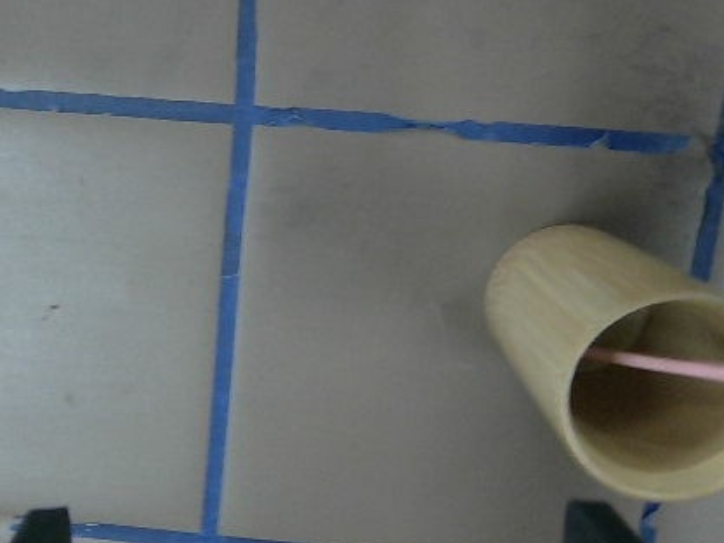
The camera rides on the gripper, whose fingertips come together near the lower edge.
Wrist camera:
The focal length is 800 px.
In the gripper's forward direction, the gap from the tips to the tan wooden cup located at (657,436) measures 17 centimetres.
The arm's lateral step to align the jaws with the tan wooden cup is 15 centimetres right.
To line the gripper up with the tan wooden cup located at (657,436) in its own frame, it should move 15 centimetres right and 4 centimetres down.
